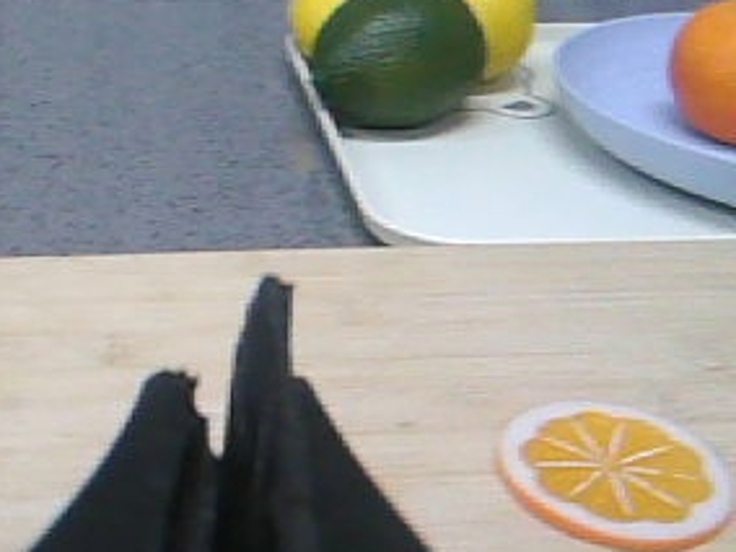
Input: In this picture, how far from the camera is the wooden cutting board at pixel (498,467)?
A) 113.9 centimetres
B) 209.8 centimetres
C) 33.6 centimetres
D) 61.8 centimetres
Output: C)
Input: Determine the distance from the wooden cutting board at pixel (498,467) to the tray at pixel (472,182).
A) 10.3 centimetres
B) 22.0 centimetres
C) 4.9 centimetres
D) 46.9 centimetres
Output: B)
Input: Out of the point at (296,107) and the point at (625,203), which one is the farther away?
A) the point at (625,203)
B) the point at (296,107)
Output: B)
